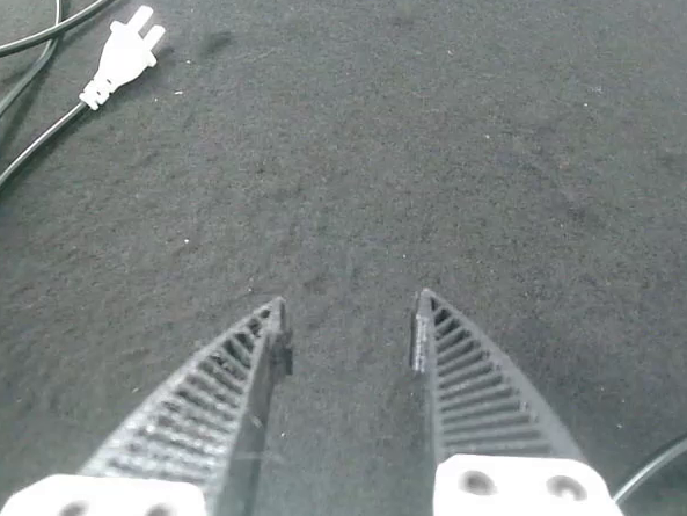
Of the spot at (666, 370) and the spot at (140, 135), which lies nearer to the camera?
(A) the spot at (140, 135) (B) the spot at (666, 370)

B

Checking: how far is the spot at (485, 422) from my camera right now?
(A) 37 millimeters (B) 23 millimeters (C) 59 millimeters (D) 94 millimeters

D

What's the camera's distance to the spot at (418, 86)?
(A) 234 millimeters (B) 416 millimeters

A

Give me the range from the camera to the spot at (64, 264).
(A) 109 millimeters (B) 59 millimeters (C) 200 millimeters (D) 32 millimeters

C

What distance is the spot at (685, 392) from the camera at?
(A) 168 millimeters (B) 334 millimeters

A

